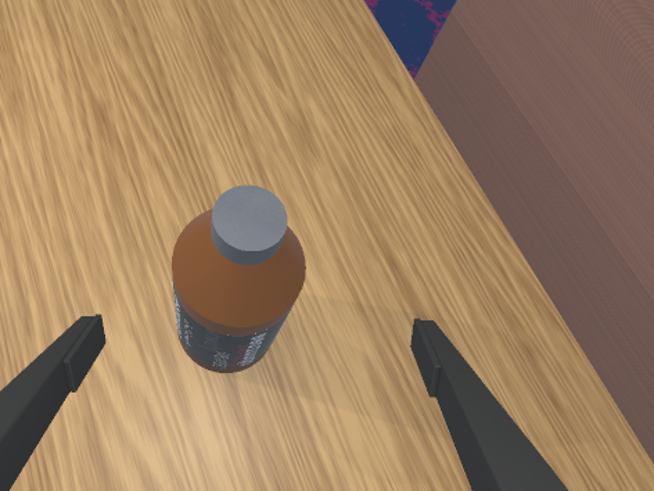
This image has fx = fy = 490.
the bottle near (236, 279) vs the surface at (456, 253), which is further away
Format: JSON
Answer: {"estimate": "surface at (456, 253)"}
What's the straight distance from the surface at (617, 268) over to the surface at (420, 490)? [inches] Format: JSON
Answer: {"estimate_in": 18.7}
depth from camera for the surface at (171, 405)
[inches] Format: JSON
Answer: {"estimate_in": 11.3}
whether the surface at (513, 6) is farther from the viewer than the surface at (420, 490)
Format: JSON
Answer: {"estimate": true}
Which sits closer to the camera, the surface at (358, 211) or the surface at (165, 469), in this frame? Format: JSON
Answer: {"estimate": "surface at (165, 469)"}
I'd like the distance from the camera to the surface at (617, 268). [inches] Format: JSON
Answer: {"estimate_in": 25.6}
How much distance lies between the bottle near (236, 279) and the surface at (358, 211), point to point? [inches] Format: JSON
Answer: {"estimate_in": 7.6}
